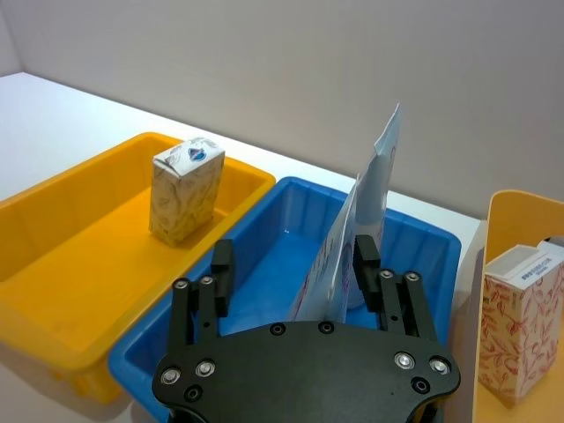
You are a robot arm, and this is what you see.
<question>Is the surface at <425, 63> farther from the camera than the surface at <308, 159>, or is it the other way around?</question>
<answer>The surface at <308, 159>.</answer>
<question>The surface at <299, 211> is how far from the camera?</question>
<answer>35.5 cm.</answer>
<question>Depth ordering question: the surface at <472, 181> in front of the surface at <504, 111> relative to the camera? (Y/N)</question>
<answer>N.</answer>
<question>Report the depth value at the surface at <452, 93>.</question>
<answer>38.1 cm.</answer>
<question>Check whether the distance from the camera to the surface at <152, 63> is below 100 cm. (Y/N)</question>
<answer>Y.</answer>
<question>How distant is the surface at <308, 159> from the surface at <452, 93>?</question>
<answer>21.0 cm.</answer>
